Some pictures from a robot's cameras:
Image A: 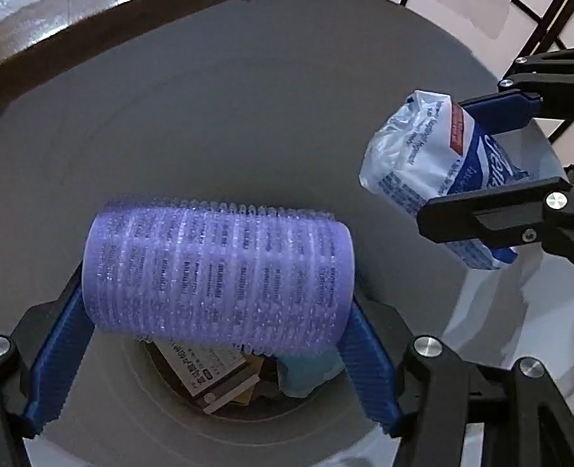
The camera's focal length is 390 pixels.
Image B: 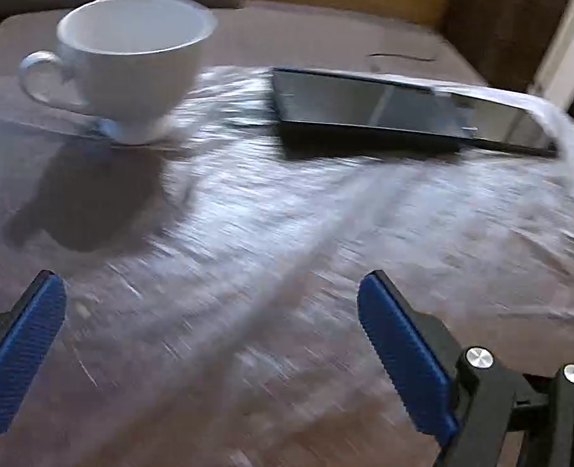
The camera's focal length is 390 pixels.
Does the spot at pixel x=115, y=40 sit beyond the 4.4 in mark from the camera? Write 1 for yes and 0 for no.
1
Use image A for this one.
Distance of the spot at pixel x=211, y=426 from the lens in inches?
10.0 in
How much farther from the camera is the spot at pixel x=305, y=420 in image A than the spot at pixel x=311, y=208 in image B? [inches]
2.6 in
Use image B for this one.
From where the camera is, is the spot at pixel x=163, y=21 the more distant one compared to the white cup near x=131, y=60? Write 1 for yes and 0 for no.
1
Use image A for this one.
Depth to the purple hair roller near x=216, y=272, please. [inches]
3.9 in
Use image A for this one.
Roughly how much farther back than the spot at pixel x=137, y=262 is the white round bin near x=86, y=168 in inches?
1.9 in
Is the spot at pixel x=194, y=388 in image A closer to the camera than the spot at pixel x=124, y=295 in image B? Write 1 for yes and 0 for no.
0
